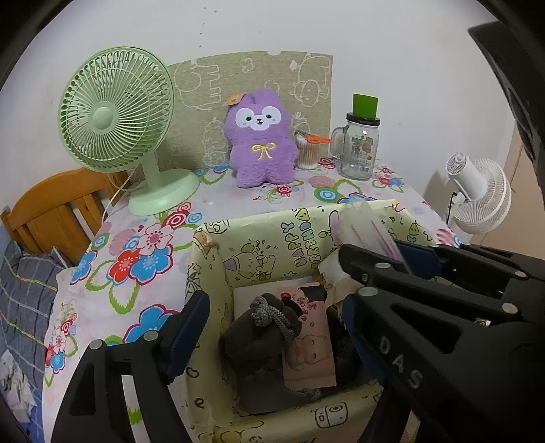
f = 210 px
By my estimate, the green lid at [365, 106] is 13 in from the camera.
Seen from the camera, the open yellow cartoon-print box at [208, 273] lies at a depth of 6 in.
For the purple plush toy at [261, 140] versus the green fan at [116, 109], the deeper object is the purple plush toy.
Pixel [295, 235] lies at roughly 7 in from the camera.
The distance separating the beige mat at [204, 89] and pixel [291, 399] is roughly 21 in.
The camera is separated from the beige mat at [204, 89] by 14 in.
Of pixel [233, 190] and the pink printed card at [313, 341], the lower depth value goes to the pink printed card at [313, 341].
